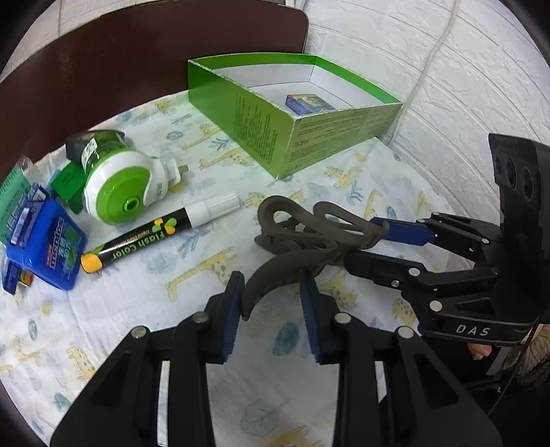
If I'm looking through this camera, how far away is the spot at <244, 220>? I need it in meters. Close to 0.162 m.
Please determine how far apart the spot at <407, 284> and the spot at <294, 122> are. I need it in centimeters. Straight line: 13.1 cm.
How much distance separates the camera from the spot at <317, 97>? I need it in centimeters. Depth: 28.8 cm.
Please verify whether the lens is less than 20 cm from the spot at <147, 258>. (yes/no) yes
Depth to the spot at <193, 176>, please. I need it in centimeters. About 17.8 cm from the camera.
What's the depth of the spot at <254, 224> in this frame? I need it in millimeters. The depth is 162 mm.
